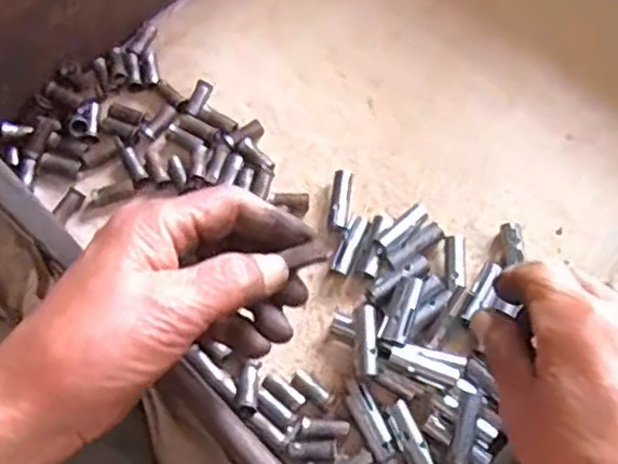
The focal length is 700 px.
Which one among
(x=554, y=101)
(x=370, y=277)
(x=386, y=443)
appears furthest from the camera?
(x=554, y=101)

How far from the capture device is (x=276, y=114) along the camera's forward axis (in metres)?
0.45

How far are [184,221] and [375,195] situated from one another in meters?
0.17

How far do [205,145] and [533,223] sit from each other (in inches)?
8.10

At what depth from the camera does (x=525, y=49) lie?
1.519 ft

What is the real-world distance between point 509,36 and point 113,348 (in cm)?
34.6

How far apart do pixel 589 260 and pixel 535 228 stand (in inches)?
1.39

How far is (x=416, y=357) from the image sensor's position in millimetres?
374

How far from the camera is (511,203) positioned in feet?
1.36

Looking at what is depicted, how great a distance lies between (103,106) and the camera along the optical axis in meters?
0.45

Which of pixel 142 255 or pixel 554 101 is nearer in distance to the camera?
pixel 142 255

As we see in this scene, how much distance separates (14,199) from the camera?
320 millimetres

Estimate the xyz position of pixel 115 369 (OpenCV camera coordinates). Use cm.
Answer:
(-6.9, 4.9, 25.4)

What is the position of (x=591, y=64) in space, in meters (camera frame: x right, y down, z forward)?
(0.191, -0.113, 0.459)

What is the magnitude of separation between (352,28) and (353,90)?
0.05m

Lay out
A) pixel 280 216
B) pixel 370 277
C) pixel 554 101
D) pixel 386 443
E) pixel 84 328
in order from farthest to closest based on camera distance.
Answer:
pixel 554 101 → pixel 370 277 → pixel 386 443 → pixel 280 216 → pixel 84 328

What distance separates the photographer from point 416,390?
1.210ft

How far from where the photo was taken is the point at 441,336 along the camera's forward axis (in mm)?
382

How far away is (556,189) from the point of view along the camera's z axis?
16.34 inches

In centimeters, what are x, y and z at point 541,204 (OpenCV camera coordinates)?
(14.0, -1.6, 41.2)

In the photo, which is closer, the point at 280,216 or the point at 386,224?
the point at 280,216

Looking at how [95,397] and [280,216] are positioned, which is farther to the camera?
[280,216]

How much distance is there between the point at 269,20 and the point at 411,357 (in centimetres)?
25.3
